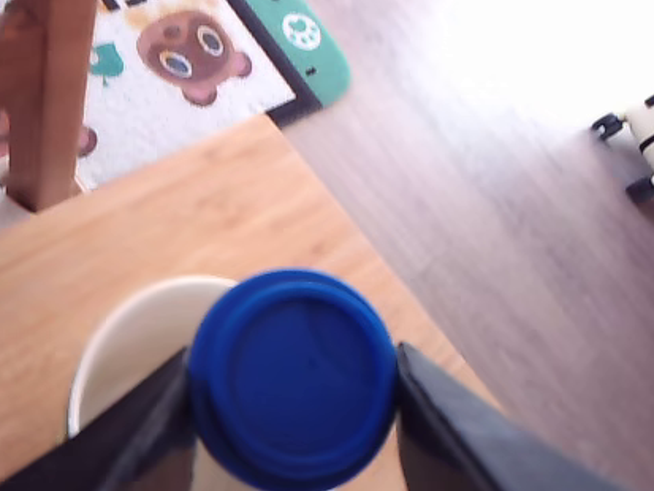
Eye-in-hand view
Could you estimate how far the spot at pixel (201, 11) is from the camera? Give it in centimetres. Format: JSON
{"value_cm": 141.8}

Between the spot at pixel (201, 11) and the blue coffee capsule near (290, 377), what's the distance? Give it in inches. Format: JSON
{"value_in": 55.8}

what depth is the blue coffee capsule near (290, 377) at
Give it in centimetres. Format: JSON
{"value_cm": 11.5}

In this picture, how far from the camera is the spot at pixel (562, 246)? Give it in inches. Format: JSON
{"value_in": 67.7}

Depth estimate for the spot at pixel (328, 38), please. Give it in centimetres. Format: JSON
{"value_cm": 161.6}

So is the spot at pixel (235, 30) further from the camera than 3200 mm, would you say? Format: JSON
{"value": false}

